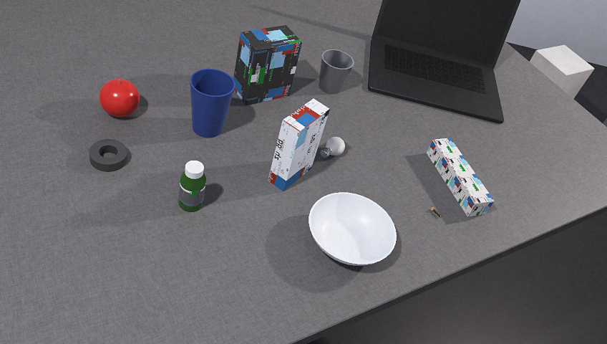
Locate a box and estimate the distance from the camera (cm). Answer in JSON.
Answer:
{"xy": [459, 177], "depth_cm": 113.6}

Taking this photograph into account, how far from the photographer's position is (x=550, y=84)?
1.545 meters

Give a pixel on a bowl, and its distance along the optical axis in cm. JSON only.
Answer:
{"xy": [352, 228], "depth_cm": 103.2}

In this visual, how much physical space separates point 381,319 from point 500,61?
2.925ft

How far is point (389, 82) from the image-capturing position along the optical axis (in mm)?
1368

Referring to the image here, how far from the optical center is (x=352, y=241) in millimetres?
1011

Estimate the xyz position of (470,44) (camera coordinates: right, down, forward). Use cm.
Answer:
(43.8, -33.3, 149.3)

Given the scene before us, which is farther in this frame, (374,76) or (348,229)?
(374,76)

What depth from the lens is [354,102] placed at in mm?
1305

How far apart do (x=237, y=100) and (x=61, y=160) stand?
1.252 feet

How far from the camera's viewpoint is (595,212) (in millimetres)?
1223

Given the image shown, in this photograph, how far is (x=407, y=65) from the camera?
1.437 meters

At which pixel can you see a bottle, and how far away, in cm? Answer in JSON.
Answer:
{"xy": [192, 187], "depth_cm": 94.1}

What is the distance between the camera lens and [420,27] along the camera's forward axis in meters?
1.480

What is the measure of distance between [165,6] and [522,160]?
0.929 m

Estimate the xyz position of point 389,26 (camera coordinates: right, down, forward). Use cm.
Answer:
(22.3, -37.7, 148.3)

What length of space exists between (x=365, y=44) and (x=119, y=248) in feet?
2.840

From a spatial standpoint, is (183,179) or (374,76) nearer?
(183,179)

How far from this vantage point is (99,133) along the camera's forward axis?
106.8 cm

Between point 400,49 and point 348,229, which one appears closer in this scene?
point 348,229
